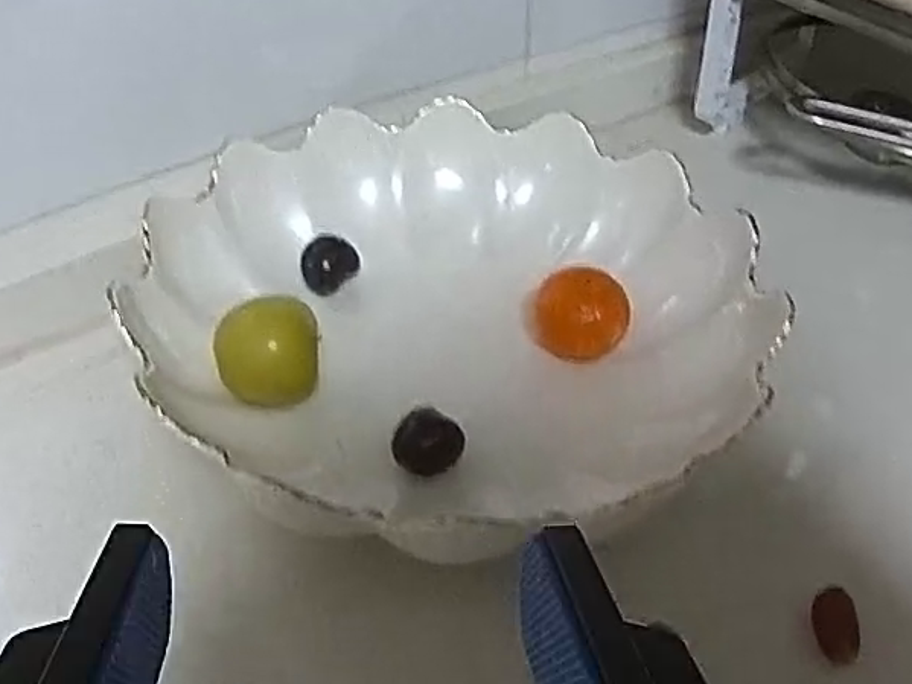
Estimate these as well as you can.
[request] If the image is cropped to the columns between its right edge and the green fruit at <267, 351>'s center, is the orange fruit at <579, 316>'s center inside the crop?
[reply] Yes
[request] If the image were flipped vertically, which would be further left, the orange fruit at <579, 316> or the green fruit at <267, 351>?
[reply] The green fruit
